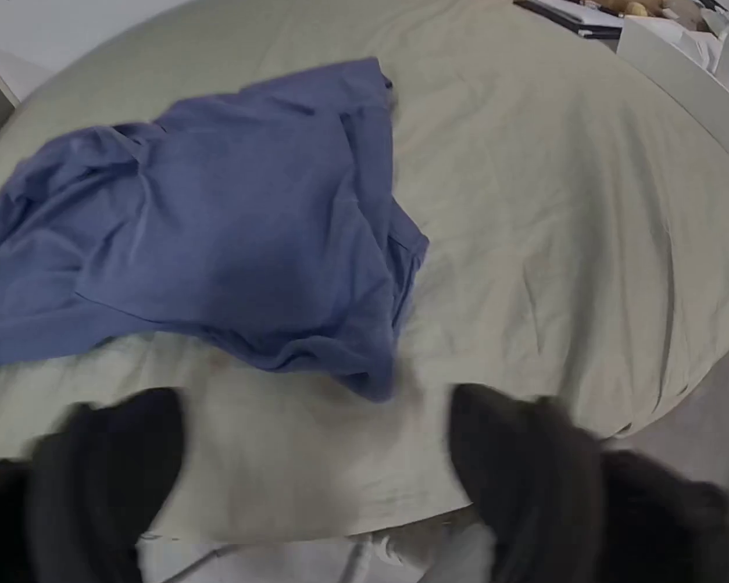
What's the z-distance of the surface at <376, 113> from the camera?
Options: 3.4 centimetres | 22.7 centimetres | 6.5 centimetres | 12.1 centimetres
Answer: 22.7 centimetres
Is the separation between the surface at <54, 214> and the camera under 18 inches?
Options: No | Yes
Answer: Yes
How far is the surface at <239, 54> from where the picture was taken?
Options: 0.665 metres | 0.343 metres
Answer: 0.343 metres
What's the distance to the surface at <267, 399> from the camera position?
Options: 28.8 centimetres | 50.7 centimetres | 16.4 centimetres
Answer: 16.4 centimetres
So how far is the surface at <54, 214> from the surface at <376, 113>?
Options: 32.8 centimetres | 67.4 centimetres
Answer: 32.8 centimetres
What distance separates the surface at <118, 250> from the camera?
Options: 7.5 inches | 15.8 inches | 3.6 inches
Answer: 7.5 inches
